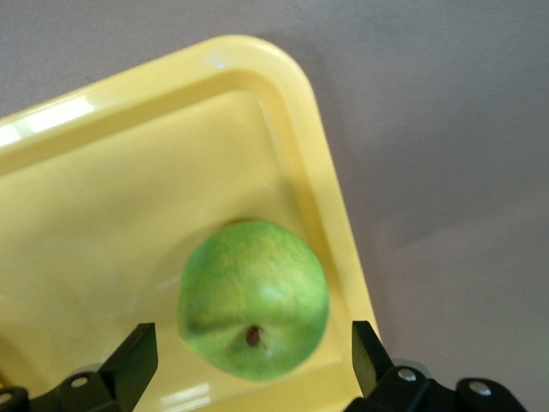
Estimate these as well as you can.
To grasp the round green apple @ x=254, y=299, what opening width is needed?
a) 7.9 centimeters
b) 4.1 centimeters
a) 7.9 centimeters
